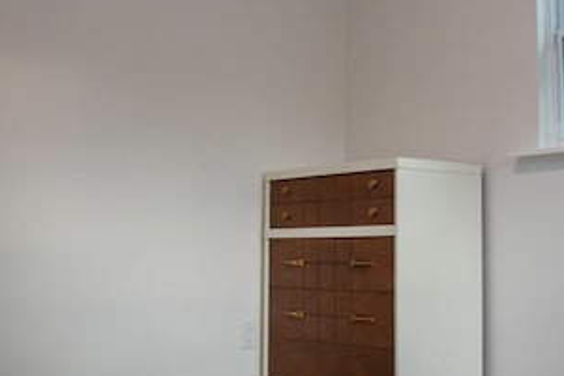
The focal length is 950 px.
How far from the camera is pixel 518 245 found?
3.65 m

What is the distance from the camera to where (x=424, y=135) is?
4094mm

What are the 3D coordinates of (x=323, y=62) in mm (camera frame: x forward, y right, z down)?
(4487, 197, -598)

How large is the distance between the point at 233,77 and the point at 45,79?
85cm

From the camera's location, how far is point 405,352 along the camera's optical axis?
3459 millimetres

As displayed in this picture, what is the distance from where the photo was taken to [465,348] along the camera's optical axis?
3.63 meters

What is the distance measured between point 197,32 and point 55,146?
82 centimetres

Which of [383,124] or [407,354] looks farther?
[383,124]

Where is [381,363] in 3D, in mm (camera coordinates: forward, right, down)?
(3511, 368, 648)

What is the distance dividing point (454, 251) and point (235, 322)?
1.03 metres

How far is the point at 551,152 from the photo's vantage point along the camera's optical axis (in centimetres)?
351

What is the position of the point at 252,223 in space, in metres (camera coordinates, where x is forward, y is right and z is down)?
(4.18, -0.13, 0.15)

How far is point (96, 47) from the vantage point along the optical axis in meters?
3.81

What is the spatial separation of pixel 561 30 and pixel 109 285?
2.02 m

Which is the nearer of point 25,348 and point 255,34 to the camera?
point 25,348

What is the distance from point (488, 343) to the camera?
373 centimetres

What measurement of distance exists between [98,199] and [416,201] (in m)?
1.24

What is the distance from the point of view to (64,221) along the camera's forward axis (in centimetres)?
369

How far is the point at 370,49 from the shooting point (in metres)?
4.42

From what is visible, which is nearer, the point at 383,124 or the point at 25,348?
the point at 25,348

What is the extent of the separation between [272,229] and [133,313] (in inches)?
27.5
